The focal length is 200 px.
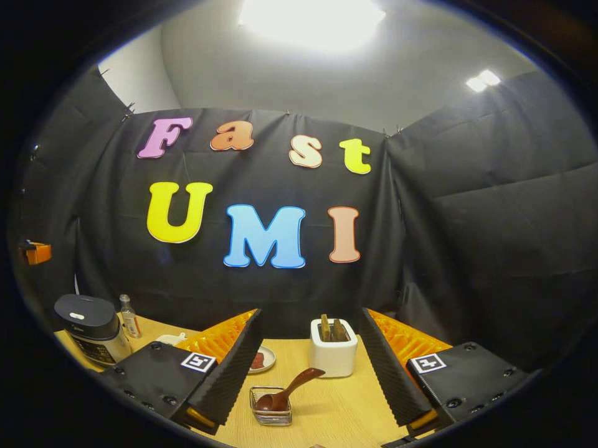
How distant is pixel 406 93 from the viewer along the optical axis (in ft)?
4.856

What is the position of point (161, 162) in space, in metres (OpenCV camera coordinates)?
(-0.706, -0.354, 0.794)

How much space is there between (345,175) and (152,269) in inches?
44.30

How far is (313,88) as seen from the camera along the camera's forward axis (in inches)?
70.56

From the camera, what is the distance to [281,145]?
1.023 m

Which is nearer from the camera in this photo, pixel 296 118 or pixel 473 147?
pixel 473 147

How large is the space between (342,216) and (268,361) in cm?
80.7

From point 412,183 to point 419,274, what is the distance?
557mm

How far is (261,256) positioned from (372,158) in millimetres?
917

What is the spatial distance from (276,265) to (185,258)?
0.424m

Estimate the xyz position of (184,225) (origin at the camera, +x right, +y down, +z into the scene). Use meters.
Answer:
(-0.522, 0.006, 0.812)

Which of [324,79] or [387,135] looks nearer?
[387,135]

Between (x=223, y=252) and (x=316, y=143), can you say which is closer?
(x=223, y=252)

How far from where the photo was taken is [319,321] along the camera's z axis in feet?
1.897

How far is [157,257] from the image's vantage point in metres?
0.740

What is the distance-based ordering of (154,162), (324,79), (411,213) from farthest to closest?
(324,79) > (411,213) > (154,162)

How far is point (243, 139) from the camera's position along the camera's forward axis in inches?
38.46

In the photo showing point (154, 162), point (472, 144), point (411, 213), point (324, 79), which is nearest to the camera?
point (472, 144)

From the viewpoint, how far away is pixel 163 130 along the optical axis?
0.816 metres

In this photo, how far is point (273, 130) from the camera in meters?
1.039

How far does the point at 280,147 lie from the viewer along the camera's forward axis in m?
1.019

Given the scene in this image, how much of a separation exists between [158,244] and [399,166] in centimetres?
138.9

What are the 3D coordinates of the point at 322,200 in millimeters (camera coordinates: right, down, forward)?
(119, -136, 998)
